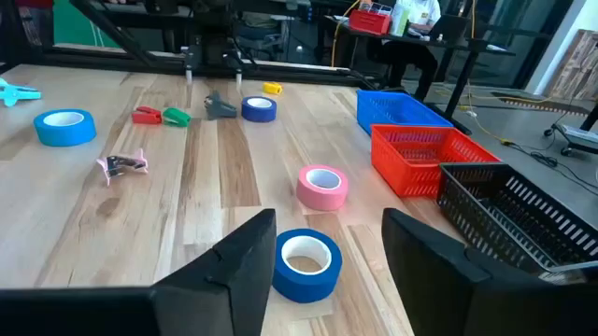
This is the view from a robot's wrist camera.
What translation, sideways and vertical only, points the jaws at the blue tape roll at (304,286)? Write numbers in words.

left eleven millimetres and down one hundred sixteen millimetres

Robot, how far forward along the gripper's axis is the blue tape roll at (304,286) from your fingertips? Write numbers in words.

ninety-four millimetres

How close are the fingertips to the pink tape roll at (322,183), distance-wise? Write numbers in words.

two hundred sixty millimetres

